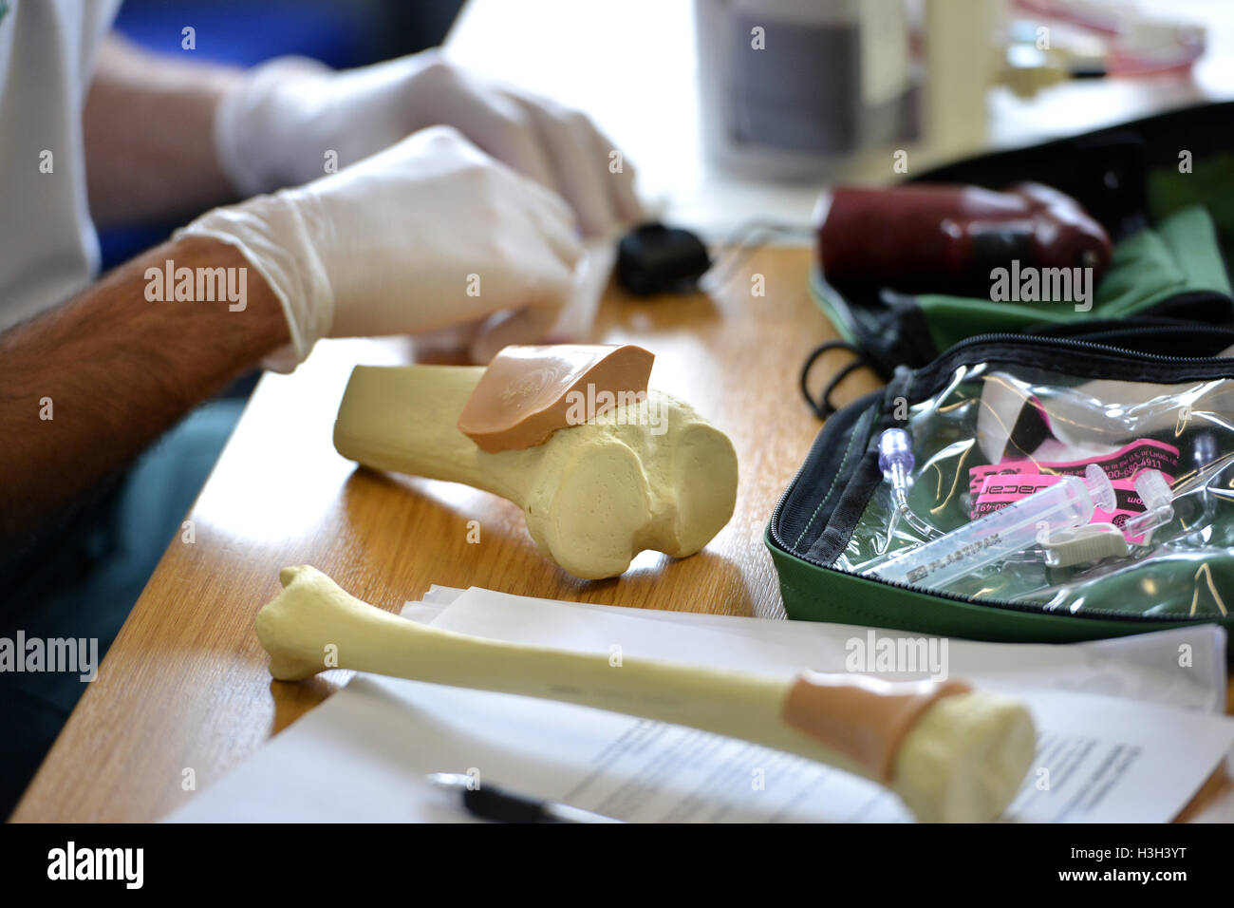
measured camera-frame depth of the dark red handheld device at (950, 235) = 98.0cm
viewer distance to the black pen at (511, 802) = 62.3cm
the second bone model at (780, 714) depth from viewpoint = 59.8cm
